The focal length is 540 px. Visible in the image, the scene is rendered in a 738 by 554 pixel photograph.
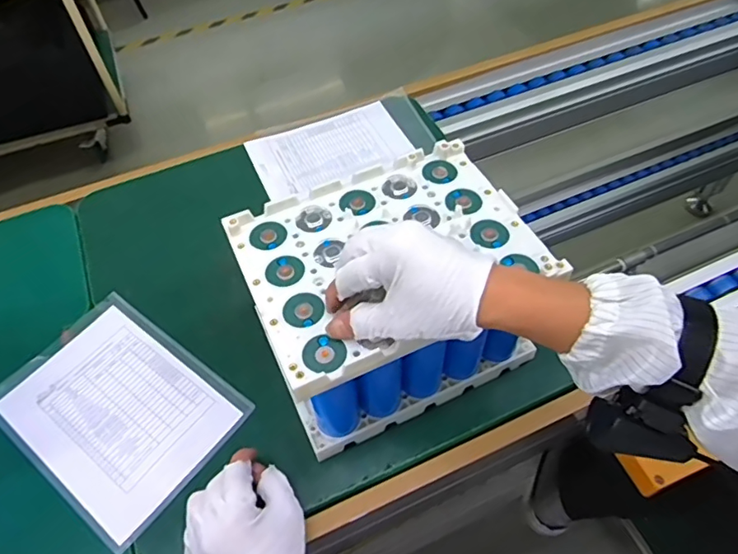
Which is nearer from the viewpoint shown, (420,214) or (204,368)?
(420,214)

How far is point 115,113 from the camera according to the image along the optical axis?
191.7cm

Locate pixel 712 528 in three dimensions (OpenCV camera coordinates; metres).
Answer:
(0.458, 0.334, 0.720)

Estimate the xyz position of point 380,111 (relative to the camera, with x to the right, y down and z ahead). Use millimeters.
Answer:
(17, -244, 796)

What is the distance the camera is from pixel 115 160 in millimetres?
2061

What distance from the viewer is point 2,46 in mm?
1641

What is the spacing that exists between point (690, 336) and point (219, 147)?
0.635m

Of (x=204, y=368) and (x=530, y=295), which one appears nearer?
(x=530, y=295)

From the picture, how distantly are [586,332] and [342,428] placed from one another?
0.766ft

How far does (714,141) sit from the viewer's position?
1.310 m

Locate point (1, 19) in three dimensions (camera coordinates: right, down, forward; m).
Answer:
(-1.087, -0.761, 1.586)

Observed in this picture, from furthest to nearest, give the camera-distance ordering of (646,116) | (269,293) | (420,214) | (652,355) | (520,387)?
(646,116), (520,387), (420,214), (269,293), (652,355)

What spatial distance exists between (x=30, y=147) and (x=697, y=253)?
2331 millimetres

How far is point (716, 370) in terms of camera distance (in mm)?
343

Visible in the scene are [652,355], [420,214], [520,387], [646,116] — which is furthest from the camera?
[646,116]

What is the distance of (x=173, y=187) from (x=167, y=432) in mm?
352

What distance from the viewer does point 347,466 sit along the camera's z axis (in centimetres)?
49.9

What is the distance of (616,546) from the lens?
1204 mm

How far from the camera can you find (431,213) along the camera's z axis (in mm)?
477

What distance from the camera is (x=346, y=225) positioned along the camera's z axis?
1.536ft

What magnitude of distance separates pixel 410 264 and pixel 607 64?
77.3 centimetres

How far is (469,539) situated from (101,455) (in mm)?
1052

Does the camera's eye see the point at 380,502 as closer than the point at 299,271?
No
